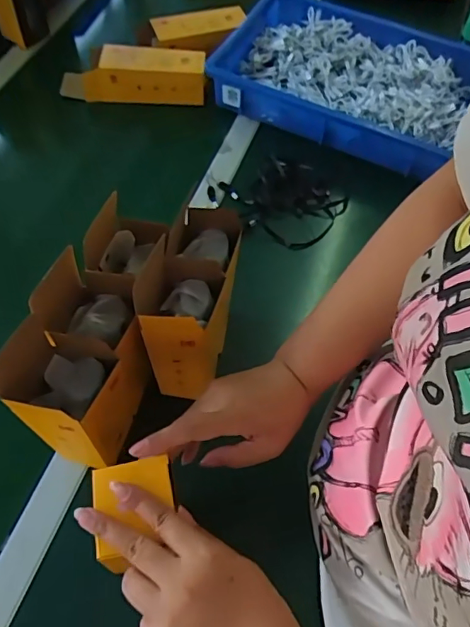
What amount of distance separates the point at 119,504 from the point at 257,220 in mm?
478

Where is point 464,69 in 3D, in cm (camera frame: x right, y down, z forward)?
(40.7, -43.2, 88.5)

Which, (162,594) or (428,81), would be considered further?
(428,81)

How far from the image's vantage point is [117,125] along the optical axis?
88.4 cm

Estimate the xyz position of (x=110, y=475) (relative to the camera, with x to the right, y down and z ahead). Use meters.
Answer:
(-0.095, 0.122, 0.378)

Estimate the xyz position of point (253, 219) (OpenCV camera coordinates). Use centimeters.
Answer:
(2.7, -13.9, 73.8)

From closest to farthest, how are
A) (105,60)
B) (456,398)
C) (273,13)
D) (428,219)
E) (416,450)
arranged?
(456,398) < (416,450) < (428,219) < (105,60) < (273,13)

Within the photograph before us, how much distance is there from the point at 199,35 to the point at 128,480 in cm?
81.3

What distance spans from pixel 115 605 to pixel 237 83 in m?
0.760

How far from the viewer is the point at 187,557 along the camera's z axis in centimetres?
33.4

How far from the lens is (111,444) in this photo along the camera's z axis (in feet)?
1.685

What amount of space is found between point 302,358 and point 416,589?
21.3 cm

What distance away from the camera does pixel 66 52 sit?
1140mm

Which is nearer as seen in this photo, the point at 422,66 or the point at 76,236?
the point at 422,66

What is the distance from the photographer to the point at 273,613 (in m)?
0.325

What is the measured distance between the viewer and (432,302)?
0.730 ft

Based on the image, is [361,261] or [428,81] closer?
[361,261]

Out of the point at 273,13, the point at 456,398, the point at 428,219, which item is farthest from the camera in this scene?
the point at 273,13

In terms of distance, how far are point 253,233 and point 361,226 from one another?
0.646 ft

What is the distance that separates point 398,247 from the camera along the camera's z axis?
418 millimetres

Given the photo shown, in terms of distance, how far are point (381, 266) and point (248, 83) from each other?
0.511 metres

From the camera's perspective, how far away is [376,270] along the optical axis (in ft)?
1.395

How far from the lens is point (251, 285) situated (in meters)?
0.834
